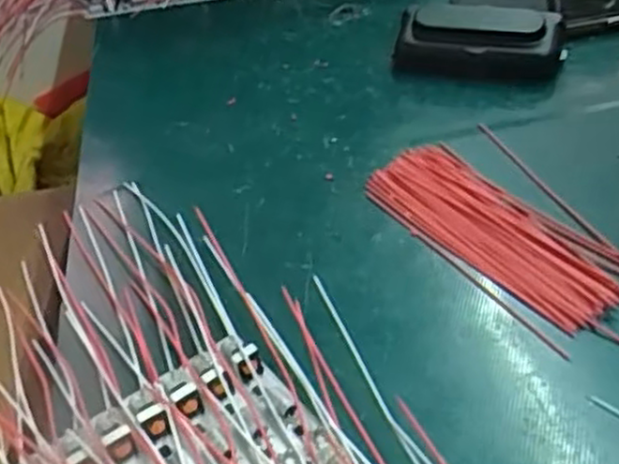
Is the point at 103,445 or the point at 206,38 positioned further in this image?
the point at 206,38

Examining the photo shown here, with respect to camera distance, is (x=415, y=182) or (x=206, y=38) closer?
(x=415, y=182)

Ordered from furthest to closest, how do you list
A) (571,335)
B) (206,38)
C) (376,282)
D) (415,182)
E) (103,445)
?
(206,38)
(415,182)
(376,282)
(571,335)
(103,445)

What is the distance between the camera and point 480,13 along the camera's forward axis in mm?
475

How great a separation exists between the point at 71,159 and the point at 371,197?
1.123 metres

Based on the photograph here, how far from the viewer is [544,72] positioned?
475mm

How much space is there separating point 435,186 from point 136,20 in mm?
335

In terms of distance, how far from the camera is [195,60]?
572 mm

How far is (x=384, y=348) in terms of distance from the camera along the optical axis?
32.9 centimetres

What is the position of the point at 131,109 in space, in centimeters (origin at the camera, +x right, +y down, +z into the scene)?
(-11.6, -8.1, 49.6)

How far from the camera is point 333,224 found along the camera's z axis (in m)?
0.395

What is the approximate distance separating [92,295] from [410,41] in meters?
0.266

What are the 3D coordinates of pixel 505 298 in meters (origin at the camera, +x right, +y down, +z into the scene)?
(0.089, 0.030, 0.340)

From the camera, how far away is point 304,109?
48.2cm

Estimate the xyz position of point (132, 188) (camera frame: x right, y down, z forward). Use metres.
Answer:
(-0.100, -0.024, 0.426)

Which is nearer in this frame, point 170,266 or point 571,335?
point 571,335

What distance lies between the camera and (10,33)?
680 millimetres

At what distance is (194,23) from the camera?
61.5 centimetres

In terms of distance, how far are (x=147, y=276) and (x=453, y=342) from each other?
148 mm

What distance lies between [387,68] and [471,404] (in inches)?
10.84

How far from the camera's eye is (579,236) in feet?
1.179

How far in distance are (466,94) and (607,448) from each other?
10.37 inches

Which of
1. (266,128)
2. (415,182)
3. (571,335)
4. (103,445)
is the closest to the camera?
(103,445)
